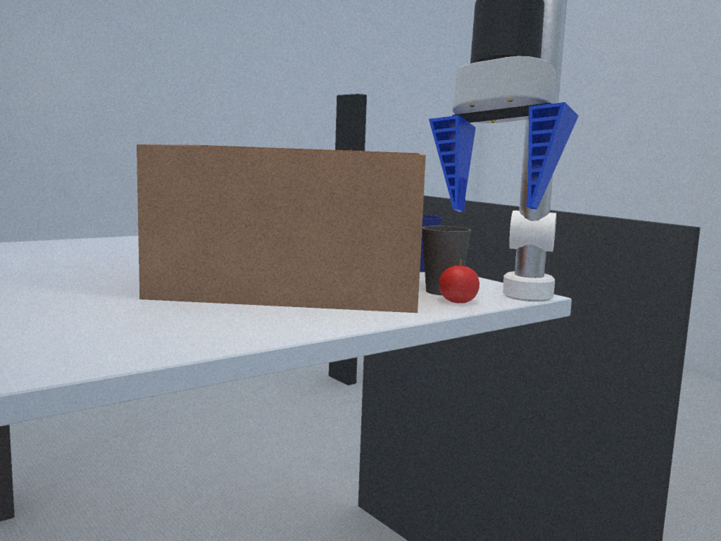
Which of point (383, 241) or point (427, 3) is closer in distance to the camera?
point (383, 241)

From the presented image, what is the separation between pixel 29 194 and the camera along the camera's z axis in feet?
12.677

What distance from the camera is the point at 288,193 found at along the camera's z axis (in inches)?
38.24

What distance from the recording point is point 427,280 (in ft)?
3.695

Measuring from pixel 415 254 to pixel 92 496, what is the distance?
1.760m

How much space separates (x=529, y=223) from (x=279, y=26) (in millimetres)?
3676

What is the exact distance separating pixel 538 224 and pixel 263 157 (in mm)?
432

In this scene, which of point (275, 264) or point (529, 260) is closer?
point (275, 264)

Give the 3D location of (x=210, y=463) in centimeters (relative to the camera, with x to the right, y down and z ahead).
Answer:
(-53.8, 69.2, 252.3)

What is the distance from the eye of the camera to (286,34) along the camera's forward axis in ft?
14.445

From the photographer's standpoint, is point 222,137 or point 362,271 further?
point 222,137

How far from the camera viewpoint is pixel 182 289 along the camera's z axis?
100.4 cm

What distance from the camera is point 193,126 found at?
4.226 metres

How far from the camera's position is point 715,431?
2.986 meters

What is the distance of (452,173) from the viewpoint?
61.7 cm

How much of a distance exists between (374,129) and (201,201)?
155.38 inches

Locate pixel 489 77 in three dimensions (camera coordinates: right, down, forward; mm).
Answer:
(106, -158, 573)

